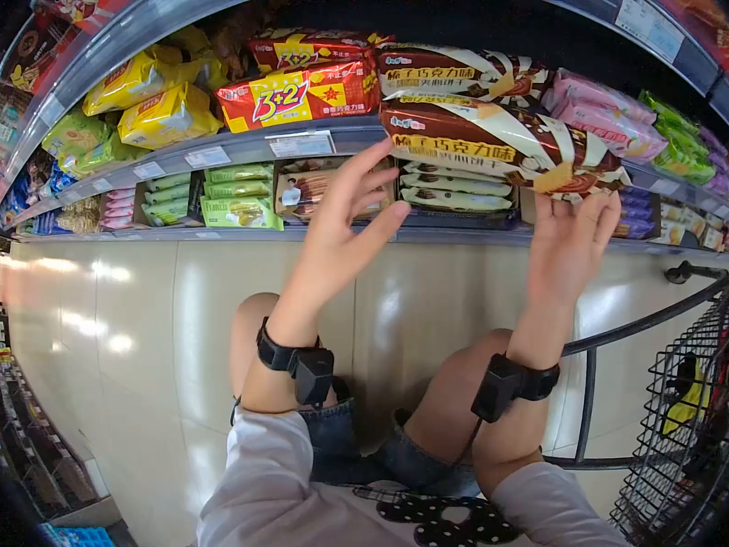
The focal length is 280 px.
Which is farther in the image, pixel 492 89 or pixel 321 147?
pixel 321 147

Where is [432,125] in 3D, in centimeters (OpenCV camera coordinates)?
(4.6, -10.1, 17.0)

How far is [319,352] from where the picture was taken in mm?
245

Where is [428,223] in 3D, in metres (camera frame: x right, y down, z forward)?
(0.124, -0.095, 0.526)

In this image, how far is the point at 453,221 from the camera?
0.515 m

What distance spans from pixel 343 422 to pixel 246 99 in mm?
468

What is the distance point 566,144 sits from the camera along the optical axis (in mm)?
135

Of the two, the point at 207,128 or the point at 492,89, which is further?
the point at 207,128

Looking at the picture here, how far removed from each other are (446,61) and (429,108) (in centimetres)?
11.3

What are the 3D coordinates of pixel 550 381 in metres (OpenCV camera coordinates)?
(0.184, 0.111, 0.220)

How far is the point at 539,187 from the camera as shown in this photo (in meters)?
0.177

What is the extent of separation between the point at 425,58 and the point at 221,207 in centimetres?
48.0

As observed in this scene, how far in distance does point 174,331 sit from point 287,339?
105.02 inches

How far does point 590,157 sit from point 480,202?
0.317 m

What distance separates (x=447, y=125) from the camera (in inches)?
6.50

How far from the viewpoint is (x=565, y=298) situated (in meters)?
0.187

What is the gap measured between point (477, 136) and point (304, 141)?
0.688 feet

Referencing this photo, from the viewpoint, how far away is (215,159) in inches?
12.59

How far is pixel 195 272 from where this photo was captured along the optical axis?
1821mm

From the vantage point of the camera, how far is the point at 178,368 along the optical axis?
242.8 cm
